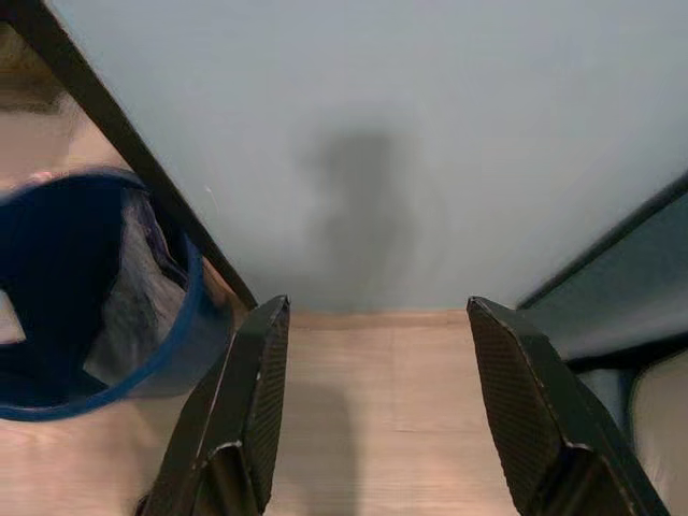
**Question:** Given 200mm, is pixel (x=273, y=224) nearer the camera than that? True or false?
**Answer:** false

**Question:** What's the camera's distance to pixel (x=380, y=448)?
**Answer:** 679mm

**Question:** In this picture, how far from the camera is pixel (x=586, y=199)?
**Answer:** 382mm

